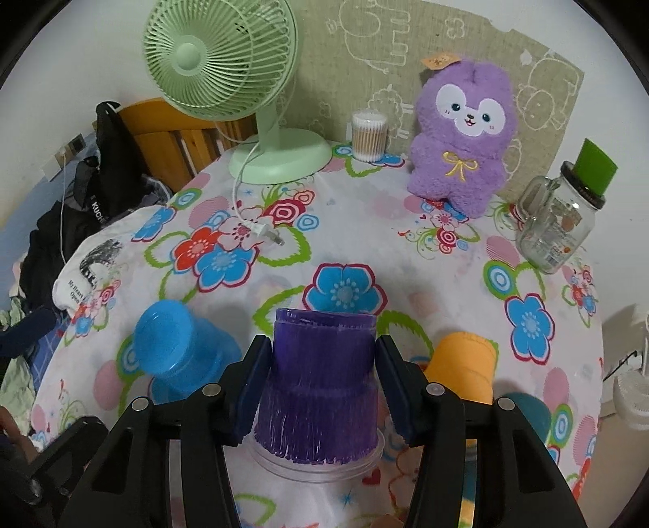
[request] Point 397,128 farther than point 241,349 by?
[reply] Approx. 13.7cm
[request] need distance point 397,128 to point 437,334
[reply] Approx. 32.7cm
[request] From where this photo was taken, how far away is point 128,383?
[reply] Approx. 18.3cm
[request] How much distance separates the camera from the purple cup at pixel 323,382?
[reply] Approx. 9.9cm
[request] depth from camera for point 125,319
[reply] Approx. 22.4cm
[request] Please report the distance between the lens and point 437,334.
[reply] Approx. 20.9cm
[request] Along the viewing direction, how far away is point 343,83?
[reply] Approx. 31.6cm
